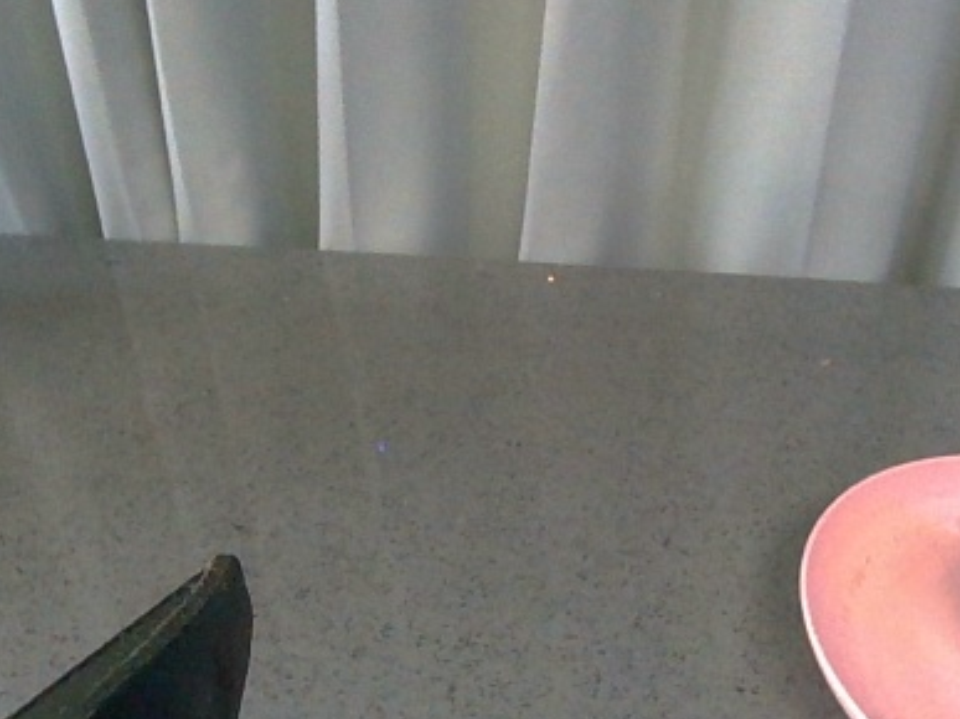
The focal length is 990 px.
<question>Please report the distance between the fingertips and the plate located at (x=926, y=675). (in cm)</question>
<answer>Approx. 34.3 cm.</answer>
